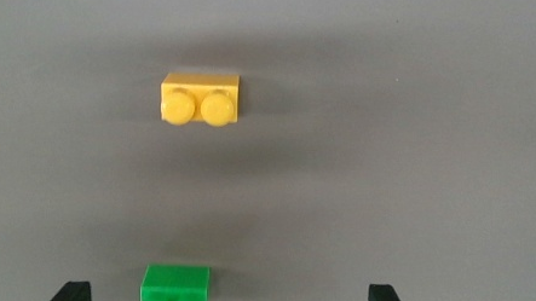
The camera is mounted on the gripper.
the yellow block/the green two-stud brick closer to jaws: the yellow block
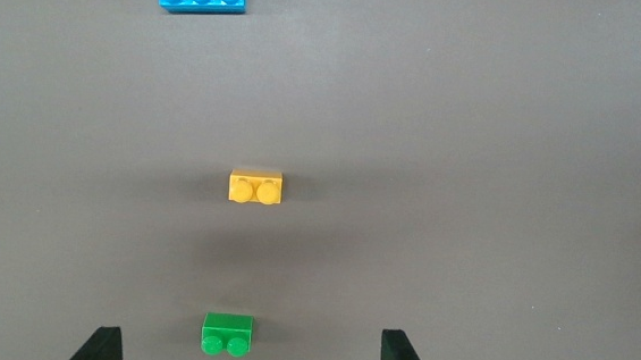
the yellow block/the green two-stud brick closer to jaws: the yellow block
